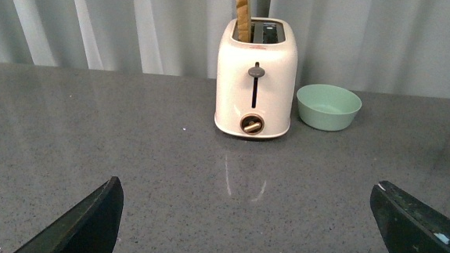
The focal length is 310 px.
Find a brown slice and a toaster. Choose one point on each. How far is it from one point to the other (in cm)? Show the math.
Brown slice: pixel (243, 8), depth ~ 50.3 cm
Toaster: pixel (256, 70), depth ~ 45.1 cm
Gap in the image plane ~ 11.1 cm
Depth gap = 50.3 - 45.1 = 5.2 cm
Distance = sqrt(gap in the image plane**2 + depth gap**2) = sqrt(11.1**2 + 5.2**2) = 12.3 cm
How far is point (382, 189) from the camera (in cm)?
9.5
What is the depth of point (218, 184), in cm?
45.4
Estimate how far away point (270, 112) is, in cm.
50.2
